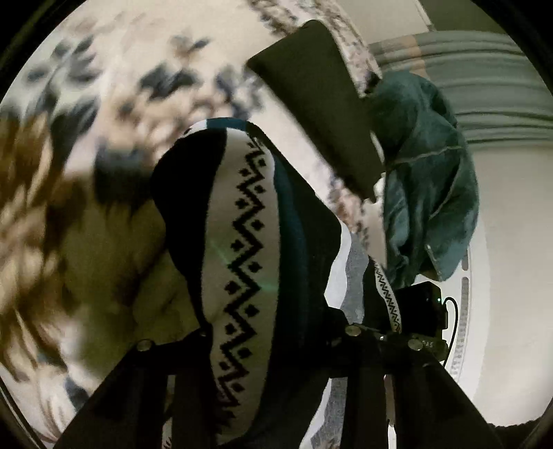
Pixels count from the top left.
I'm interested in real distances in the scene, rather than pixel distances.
As the crow flies, point column 342, row 169 to point column 370, row 197 is 0.096 m.
Of point column 338, row 89 and point column 370, row 197, the lower depth value goes to point column 338, row 89.
In the comparison between point column 348, row 75 and point column 294, row 95, the closer to the camera is point column 294, row 95.
Of point column 342, row 169 and point column 104, row 189, the lower depth value goes to point column 104, row 189.
The camera is separated from point column 292, row 55 by 0.197 m.
The distance from point column 338, row 89 to point column 292, row 55 is 0.106 m.
